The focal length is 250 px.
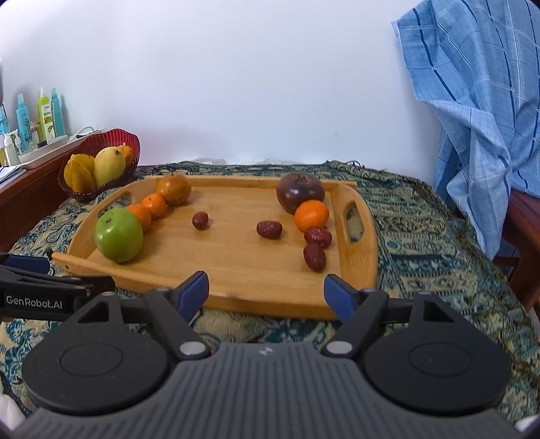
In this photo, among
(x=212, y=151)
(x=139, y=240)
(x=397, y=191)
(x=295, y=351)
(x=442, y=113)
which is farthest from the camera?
(x=212, y=151)

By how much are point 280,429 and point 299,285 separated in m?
0.194

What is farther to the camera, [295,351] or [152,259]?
[152,259]

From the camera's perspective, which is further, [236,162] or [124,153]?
[236,162]

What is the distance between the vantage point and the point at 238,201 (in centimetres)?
37.0

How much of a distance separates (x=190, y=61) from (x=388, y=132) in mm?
542

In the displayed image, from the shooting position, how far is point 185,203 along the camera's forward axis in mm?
371

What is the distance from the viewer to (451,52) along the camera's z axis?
1.219ft

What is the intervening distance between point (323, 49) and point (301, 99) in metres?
0.140

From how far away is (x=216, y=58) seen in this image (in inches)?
21.10

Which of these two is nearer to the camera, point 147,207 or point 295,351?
point 295,351

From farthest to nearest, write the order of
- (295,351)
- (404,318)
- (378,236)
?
(378,236) → (404,318) → (295,351)

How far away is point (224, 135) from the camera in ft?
2.077

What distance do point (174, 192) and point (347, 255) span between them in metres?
0.246

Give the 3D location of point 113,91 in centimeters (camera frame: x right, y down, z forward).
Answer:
(-46.1, -37.4, 59.2)

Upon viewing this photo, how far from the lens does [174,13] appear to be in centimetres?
47.2

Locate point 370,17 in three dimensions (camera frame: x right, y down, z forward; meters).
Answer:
(0.251, -0.478, 0.430)

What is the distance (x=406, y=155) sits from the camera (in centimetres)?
59.1

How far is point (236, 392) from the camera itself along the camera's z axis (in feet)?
0.137

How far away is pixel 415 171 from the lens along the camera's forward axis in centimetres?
60.6

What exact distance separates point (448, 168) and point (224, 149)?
1.944 feet

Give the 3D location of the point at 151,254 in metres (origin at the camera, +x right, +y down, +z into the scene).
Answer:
(-0.131, 0.045, 0.264)
